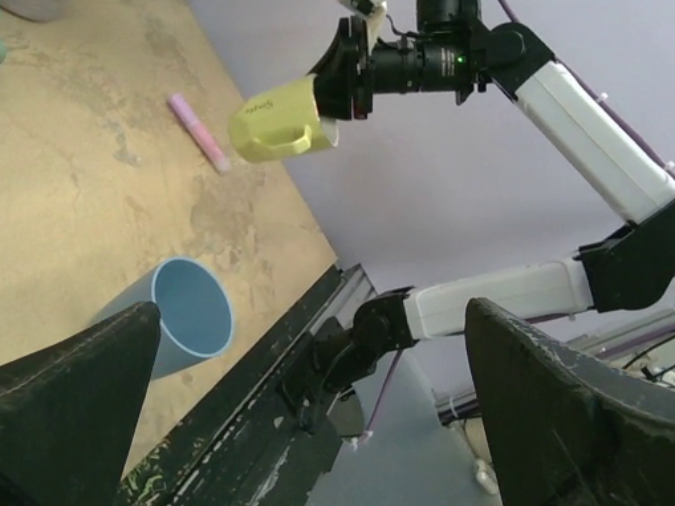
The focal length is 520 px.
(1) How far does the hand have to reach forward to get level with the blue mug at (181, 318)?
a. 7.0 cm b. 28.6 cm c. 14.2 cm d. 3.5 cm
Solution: c. 14.2 cm
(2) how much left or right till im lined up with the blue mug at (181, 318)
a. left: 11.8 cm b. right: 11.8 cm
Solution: a. left: 11.8 cm
